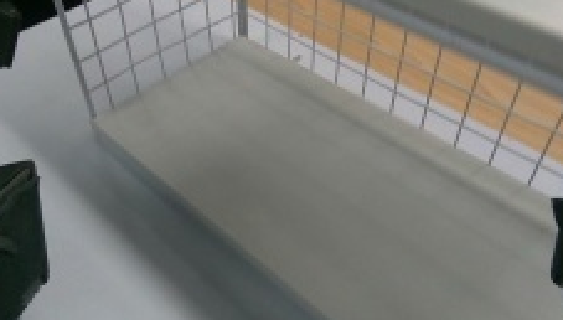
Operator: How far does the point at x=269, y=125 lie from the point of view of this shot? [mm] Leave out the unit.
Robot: 378
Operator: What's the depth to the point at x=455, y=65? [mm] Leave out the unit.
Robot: 460
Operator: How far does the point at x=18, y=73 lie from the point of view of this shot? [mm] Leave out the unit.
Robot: 444
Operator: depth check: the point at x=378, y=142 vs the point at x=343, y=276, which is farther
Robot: point at x=378, y=142
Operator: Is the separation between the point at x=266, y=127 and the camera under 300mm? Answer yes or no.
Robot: No
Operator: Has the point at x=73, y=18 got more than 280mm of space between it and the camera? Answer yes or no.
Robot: Yes
